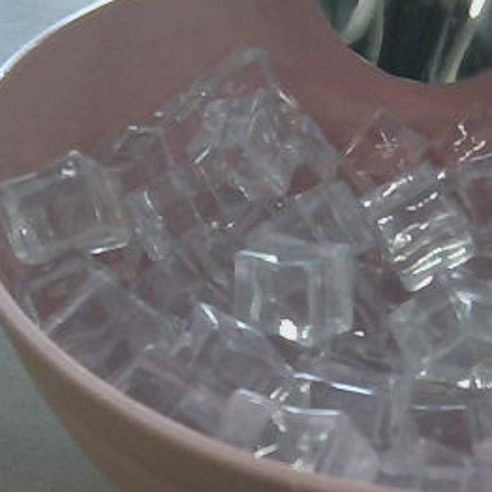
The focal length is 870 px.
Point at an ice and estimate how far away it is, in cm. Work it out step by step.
Location: (61, 209)
Edge pixels: (45, 169), (76, 250)
Span in pixels = √((76 - 45)² + (250 - 169)²) = 87 px
Physical span ≈ 2.0 cm
Depth = focal length × physical span / span in pixels = 870 × 2.0 / 87 = 20.0 cm
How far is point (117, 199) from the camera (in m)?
0.22
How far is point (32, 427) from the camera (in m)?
0.26
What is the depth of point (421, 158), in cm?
24.6
